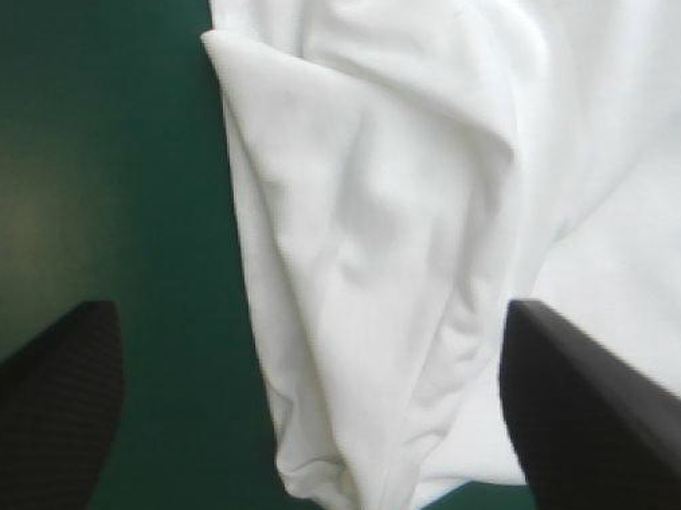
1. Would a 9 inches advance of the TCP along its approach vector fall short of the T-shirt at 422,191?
no
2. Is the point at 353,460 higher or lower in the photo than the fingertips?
lower
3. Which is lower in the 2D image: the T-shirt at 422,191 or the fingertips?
the fingertips
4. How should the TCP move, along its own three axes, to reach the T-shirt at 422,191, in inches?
right by 1.7 inches / down by 1.0 inches / forward by 5.2 inches
